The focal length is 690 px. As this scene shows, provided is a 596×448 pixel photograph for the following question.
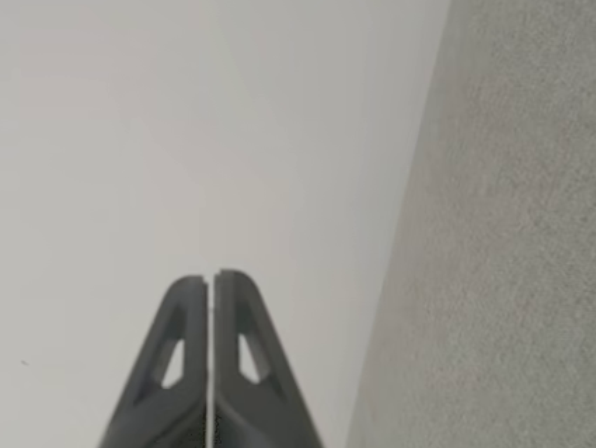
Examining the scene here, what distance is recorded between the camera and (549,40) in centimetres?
27.2

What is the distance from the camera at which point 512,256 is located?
30.1 cm

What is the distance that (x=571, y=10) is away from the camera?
25.6cm

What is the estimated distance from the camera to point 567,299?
0.848 feet

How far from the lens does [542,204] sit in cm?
27.4

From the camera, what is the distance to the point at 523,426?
288mm

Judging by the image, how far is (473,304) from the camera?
34.1 cm

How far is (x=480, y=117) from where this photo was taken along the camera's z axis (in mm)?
337
